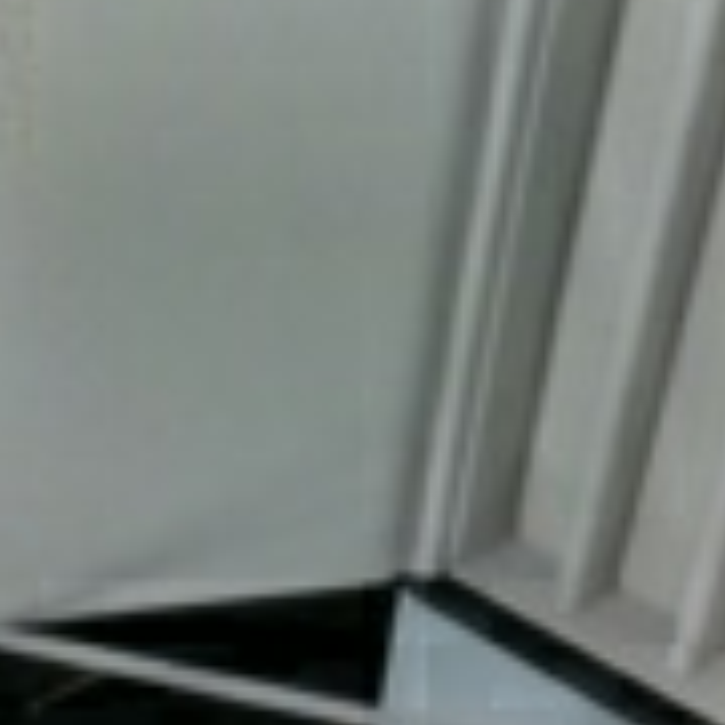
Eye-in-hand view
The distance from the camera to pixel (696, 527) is 27 centimetres.
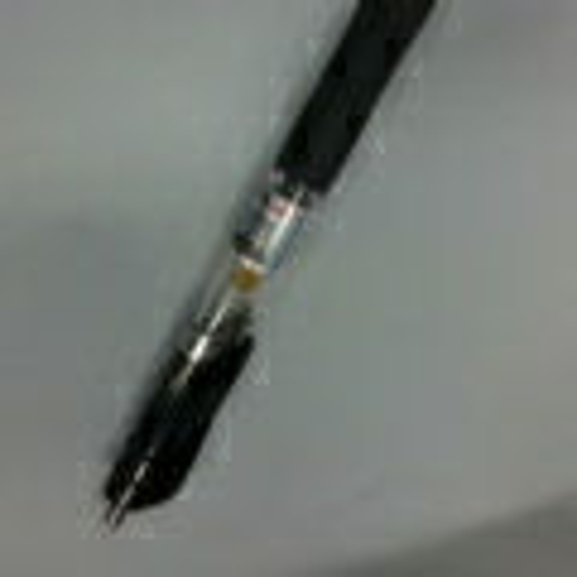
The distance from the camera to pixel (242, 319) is 15 centimetres.
